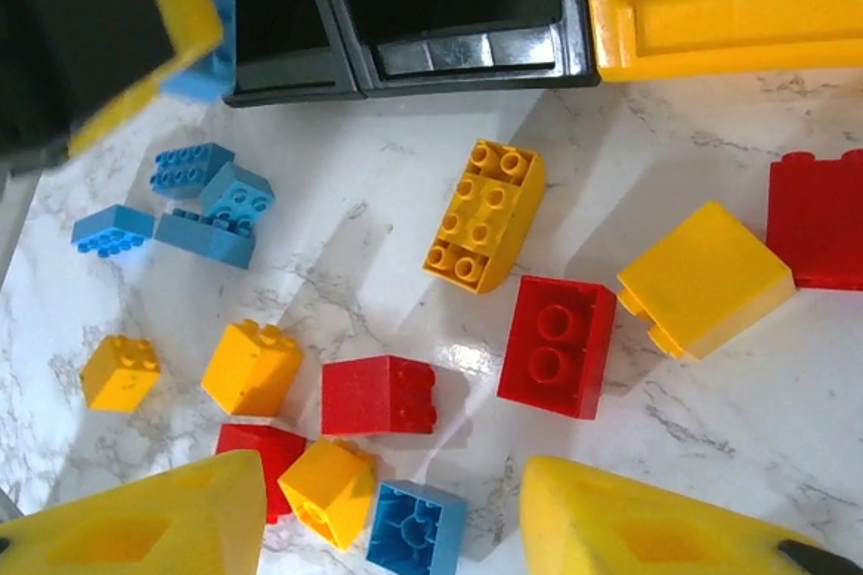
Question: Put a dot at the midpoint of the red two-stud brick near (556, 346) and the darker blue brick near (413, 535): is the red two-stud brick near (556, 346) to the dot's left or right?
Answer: right

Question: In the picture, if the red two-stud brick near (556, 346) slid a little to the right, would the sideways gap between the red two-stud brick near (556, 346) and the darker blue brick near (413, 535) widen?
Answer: yes

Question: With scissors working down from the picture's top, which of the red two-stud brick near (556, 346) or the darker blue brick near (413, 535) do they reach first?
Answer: the red two-stud brick

